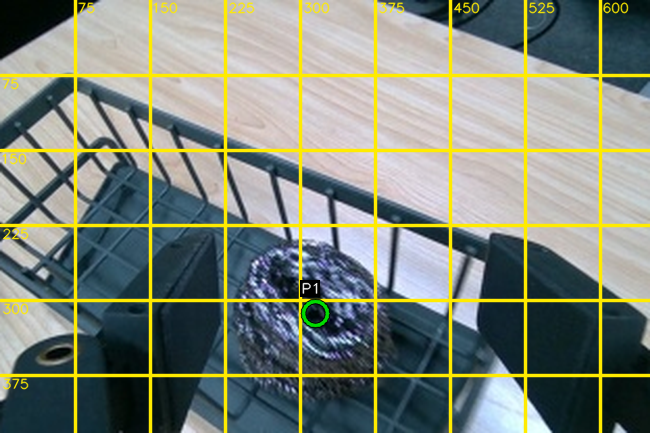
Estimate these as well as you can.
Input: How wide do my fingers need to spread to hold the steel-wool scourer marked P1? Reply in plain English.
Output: The steel-wool scourer marked P1 is roughly 5.3 cm across.
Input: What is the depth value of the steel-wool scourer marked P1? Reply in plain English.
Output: The distance between the lens and the steel-wool scourer marked P1 is 14.2 cm.
